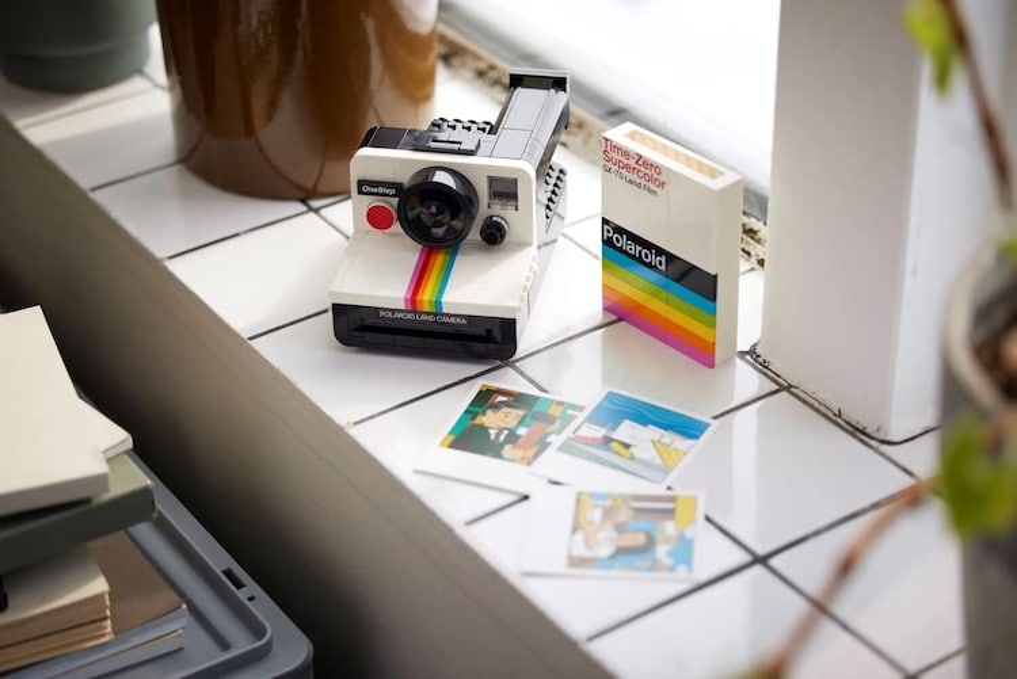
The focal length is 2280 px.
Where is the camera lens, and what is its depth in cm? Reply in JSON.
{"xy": [437, 208], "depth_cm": 103.9}
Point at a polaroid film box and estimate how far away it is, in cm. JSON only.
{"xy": [671, 243], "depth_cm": 102.1}
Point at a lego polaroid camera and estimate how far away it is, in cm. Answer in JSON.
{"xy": [454, 228], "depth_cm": 104.2}
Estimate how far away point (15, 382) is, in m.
1.007
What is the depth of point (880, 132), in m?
0.924
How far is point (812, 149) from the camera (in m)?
0.959
